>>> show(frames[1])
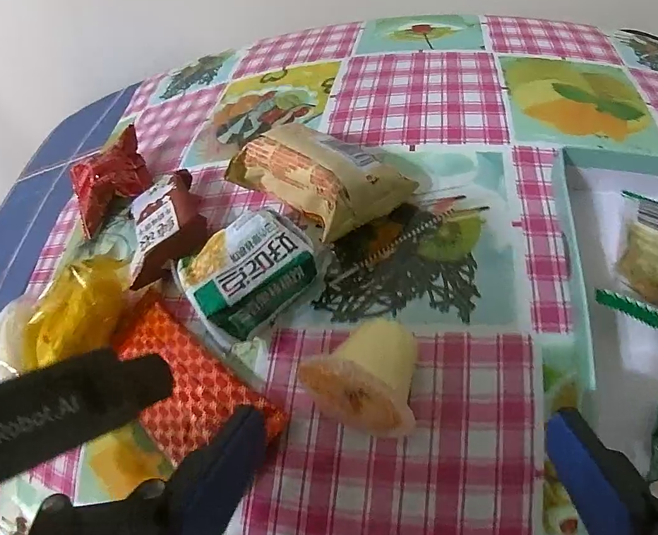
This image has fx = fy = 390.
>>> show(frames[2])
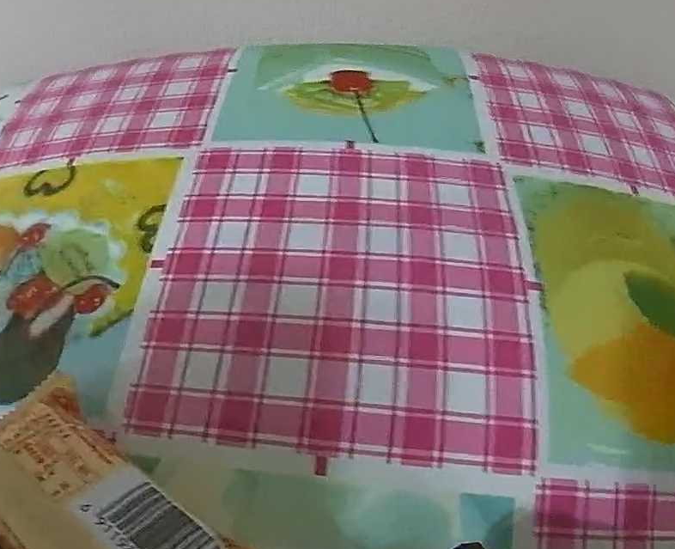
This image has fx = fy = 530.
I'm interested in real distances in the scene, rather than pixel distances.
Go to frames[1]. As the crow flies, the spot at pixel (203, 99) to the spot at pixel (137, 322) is 239 mm.
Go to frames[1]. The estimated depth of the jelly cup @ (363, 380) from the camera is 125 mm.
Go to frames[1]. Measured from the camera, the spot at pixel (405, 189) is 200 mm away.
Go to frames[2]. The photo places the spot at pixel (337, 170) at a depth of 200 mm.
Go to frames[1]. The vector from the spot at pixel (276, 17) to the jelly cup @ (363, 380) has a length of 410 mm.
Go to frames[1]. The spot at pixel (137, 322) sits 202 mm from the camera.
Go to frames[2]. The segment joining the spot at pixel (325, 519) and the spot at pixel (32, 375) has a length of 107 mm.
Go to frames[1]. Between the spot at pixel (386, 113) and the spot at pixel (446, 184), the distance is 78 mm.
